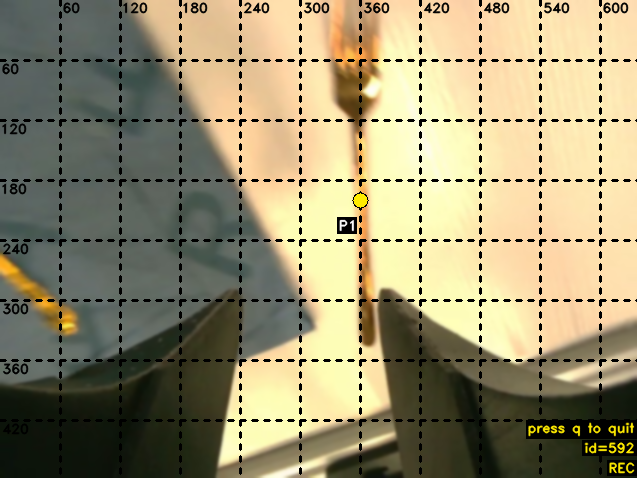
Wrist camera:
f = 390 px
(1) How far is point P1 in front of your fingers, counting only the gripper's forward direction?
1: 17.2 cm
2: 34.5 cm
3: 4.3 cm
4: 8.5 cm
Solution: 4: 8.5 cm
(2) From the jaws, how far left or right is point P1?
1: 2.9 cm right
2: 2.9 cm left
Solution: 1: 2.9 cm right
